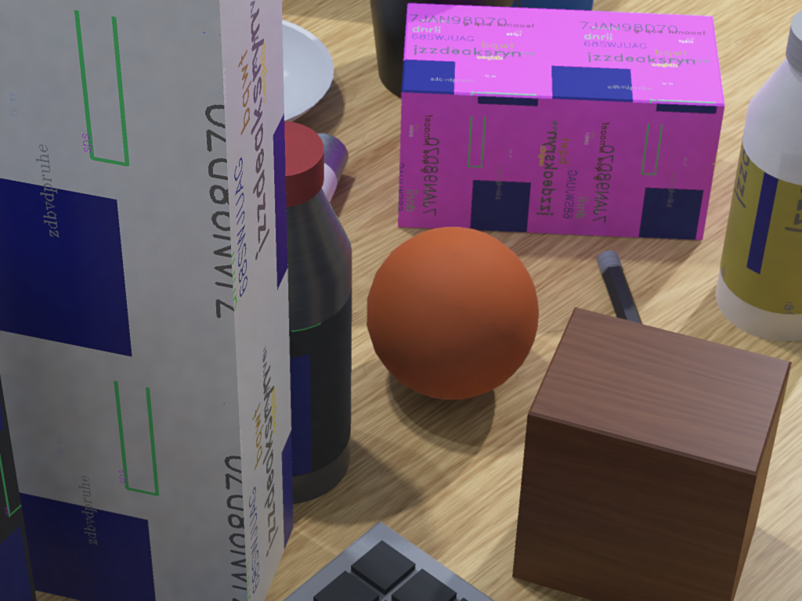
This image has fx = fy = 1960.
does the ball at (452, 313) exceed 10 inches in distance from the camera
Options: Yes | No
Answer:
Yes
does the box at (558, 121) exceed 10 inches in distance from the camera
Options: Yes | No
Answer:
Yes
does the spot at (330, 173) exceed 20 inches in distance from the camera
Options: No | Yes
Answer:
Yes
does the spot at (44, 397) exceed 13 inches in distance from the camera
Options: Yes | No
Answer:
Yes
